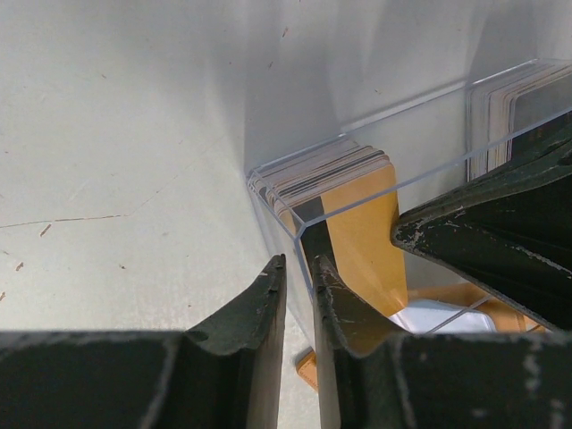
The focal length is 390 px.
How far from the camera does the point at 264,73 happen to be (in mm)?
162

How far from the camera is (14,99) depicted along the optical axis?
5.29 inches

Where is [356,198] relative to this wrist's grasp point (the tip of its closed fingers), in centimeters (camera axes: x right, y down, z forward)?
(2.3, -2.5, 0.3)

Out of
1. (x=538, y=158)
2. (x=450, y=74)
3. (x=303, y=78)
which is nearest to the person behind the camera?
(x=538, y=158)

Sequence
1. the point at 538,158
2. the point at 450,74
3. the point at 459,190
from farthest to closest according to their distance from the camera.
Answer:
the point at 450,74
the point at 459,190
the point at 538,158

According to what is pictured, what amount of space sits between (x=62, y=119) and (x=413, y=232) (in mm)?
142

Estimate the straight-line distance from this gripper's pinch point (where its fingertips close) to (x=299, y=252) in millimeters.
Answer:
6

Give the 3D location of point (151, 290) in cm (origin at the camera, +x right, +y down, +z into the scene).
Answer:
(-6.4, 3.6, 18.6)

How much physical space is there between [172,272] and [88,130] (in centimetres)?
7.4

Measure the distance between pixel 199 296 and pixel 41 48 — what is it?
12.4 centimetres

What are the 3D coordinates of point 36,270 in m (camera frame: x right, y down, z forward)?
(-0.103, 0.023, 0.162)

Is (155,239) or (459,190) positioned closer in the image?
(459,190)

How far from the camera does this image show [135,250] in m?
0.175

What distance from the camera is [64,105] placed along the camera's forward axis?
0.461 ft

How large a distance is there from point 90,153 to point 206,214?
0.053 metres

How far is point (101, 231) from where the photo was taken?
0.165 meters

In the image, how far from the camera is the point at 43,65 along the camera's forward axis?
133 mm

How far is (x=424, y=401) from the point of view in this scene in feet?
0.099

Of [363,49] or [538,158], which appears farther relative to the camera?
[363,49]

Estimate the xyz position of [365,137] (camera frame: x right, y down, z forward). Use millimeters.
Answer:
(41, -39, 194)

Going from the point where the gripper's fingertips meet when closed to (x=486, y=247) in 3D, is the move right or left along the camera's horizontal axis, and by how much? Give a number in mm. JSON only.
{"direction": "right", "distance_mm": 71}

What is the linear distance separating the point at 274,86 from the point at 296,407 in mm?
217

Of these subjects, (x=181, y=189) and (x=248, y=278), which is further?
(x=248, y=278)

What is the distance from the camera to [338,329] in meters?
0.077

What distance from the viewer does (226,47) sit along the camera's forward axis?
152 millimetres

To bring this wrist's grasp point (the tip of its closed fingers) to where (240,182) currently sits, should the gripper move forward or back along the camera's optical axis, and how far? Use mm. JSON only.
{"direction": "forward", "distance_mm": 30}
